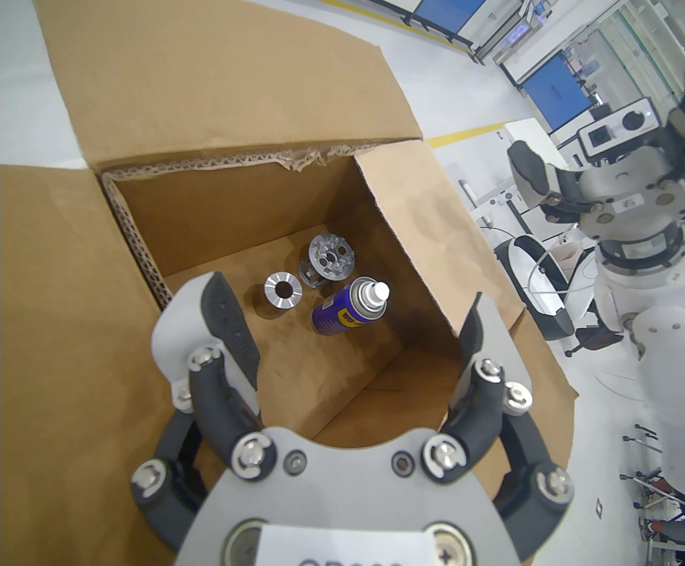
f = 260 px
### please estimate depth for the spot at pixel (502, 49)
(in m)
5.217 m

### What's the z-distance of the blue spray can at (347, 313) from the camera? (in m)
0.249 m

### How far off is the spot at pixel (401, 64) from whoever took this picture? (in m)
2.475 m

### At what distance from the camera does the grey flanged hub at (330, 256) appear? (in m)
0.303 m

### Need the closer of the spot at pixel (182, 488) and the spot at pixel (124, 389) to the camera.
the spot at pixel (182, 488)

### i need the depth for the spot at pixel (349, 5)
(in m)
2.322 m

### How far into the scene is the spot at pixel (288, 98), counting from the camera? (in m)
0.187 m

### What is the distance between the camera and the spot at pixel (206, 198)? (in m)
0.178 m

